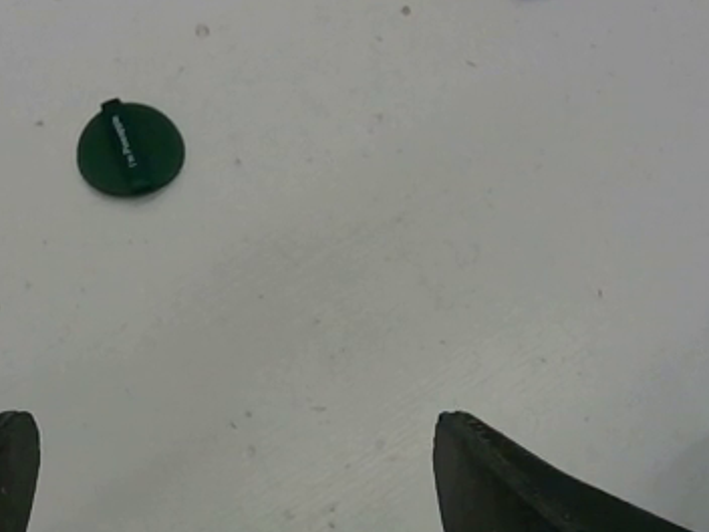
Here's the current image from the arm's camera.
[request] Does the dark green compact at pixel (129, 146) have a width larger than 0.03 m?
[A] Yes
[B] No
[reply] A
[request] Which horizontal direction must the dark green compact itself travel to be centred in the picture?
[A] left
[B] right
[reply] B
